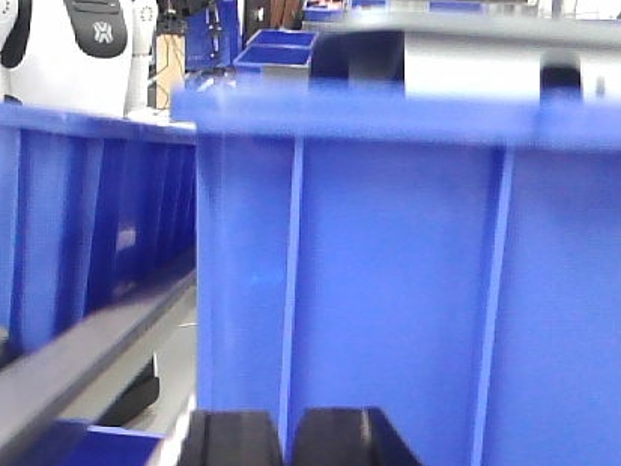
camera range to the blue bin at (484, 311) = 24.7 centimetres.
distant one of the spot at (319, 328), the spot at (106, 295) = The spot at (106, 295).
further back: the spot at (104, 152) or the spot at (333, 242) = The spot at (104, 152).
further back: the spot at (66, 59) or the spot at (57, 299) = The spot at (66, 59).
the spot at (597, 108) distance from lens = 23.0 centimetres.
direct distance the spot at (57, 299)–the blue bin at (484, 311) = 34.5 centimetres.
